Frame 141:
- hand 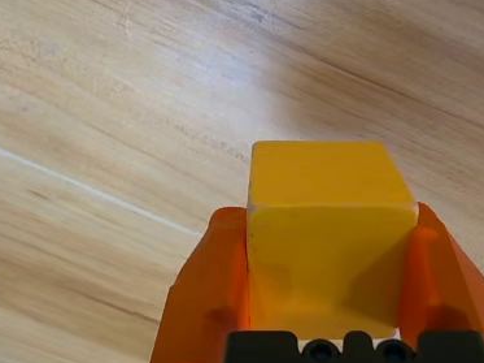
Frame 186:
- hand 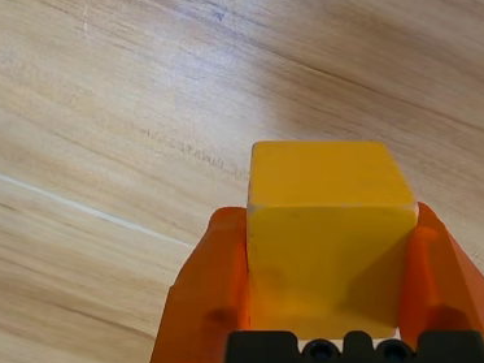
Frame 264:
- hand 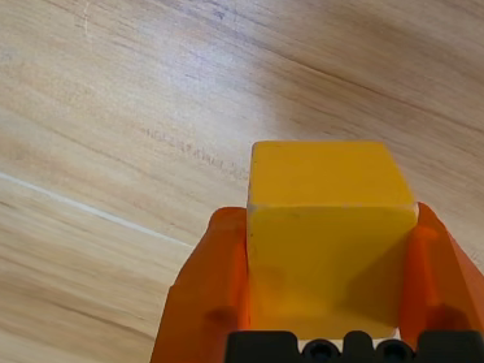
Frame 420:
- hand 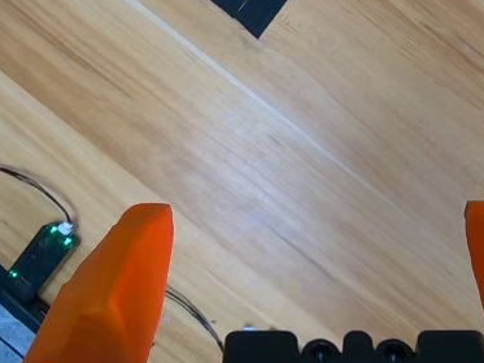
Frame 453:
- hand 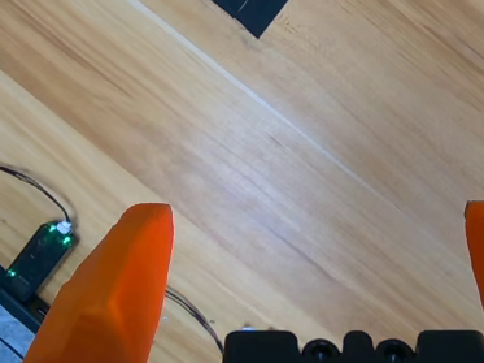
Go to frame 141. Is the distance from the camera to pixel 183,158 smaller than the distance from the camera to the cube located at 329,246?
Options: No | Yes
No
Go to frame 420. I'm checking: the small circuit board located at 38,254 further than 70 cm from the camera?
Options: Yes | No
No
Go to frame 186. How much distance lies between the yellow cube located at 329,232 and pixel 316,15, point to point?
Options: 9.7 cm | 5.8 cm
9.7 cm
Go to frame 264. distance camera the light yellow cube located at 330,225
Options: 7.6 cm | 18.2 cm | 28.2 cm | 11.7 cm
11.7 cm
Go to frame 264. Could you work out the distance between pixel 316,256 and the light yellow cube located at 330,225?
1.0 cm
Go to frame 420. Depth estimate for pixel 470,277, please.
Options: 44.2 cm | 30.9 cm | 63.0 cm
30.9 cm
